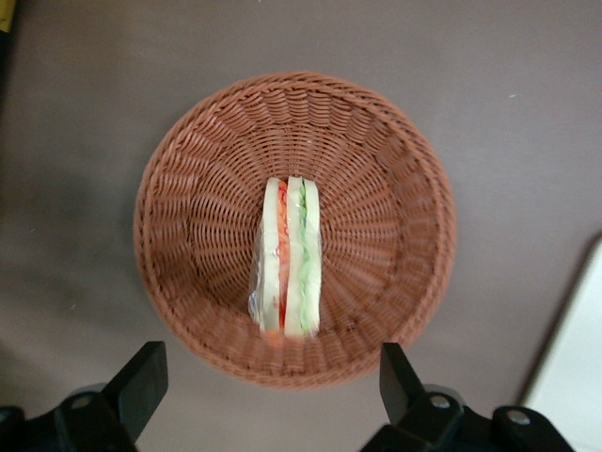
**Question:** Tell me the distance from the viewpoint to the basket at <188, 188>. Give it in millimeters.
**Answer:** 367mm

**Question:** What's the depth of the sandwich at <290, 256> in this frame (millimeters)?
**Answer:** 302mm

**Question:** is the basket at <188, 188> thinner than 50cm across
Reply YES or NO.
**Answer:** YES

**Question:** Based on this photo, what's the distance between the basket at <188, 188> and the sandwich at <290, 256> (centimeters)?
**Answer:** 13.8cm

